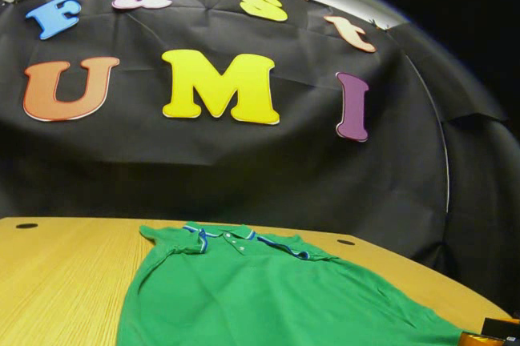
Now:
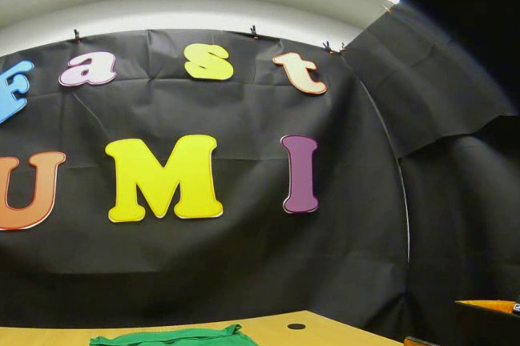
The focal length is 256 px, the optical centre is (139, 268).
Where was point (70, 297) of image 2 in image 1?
[117, 188]
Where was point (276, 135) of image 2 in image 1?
[331, 71]
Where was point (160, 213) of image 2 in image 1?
[216, 113]
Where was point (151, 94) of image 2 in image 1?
[208, 20]
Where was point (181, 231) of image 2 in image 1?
[236, 132]
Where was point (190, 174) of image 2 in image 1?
[248, 84]
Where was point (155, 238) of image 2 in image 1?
[209, 135]
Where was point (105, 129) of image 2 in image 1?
[162, 41]
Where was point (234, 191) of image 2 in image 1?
[290, 107]
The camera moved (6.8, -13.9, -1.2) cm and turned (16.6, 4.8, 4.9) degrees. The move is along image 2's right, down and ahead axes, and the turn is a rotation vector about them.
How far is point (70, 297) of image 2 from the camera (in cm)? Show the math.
In image 1: (117, 188)
Lens distortion: too large to triangulate
Estimated depth ≈ 74.0 cm
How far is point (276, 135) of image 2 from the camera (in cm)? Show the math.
In image 1: (331, 71)
Lens distortion: too large to triangulate
Estimated depth ≈ 63.6 cm
